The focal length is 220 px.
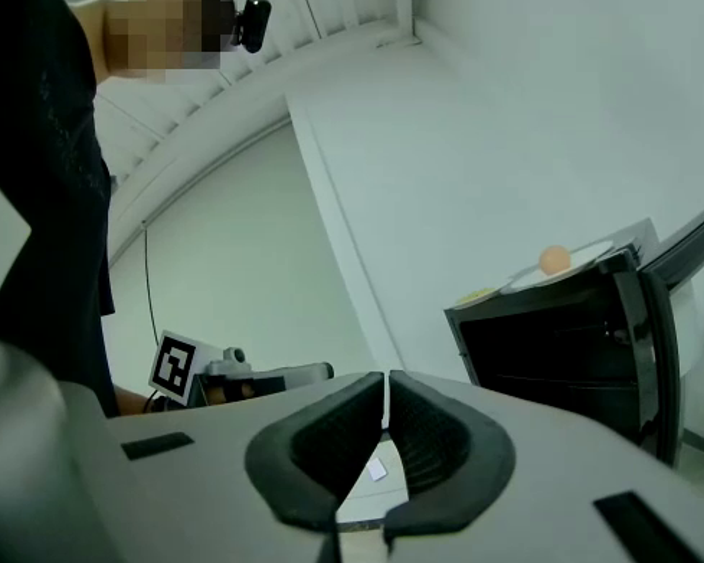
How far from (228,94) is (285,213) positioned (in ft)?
3.617

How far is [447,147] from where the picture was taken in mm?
896

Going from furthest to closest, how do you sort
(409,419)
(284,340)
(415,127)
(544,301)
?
(284,340) > (415,127) > (544,301) > (409,419)

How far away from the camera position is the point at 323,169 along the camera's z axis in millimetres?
1080

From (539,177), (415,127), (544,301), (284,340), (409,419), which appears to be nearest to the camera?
(409,419)

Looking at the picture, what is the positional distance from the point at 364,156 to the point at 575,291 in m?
1.093

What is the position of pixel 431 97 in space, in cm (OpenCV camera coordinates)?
(41.0, -105.9, 95.1)

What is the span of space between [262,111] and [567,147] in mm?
1944

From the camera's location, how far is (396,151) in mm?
975

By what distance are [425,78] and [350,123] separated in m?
0.570

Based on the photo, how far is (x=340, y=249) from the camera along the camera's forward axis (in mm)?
990

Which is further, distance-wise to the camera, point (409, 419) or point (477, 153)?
point (477, 153)

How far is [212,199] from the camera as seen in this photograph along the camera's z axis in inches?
60.63

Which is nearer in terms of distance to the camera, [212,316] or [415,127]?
[415,127]

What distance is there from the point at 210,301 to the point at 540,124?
2.101 m

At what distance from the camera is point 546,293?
0.222m

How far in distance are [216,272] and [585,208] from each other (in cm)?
208.3

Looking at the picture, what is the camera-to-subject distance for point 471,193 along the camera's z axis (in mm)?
841

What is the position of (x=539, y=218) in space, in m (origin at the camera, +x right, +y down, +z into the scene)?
(0.823, -0.281, 0.728)

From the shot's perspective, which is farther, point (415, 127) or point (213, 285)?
point (213, 285)

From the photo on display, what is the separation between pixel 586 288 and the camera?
16.6cm

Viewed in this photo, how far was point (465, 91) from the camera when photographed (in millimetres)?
887

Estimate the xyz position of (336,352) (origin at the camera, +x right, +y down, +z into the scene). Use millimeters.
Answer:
(-86, 361, 1109)
